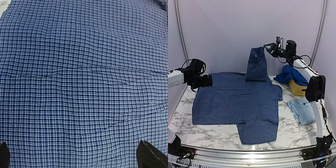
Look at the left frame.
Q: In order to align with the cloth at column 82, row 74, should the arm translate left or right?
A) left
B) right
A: B
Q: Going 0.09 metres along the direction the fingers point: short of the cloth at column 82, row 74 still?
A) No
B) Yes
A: B
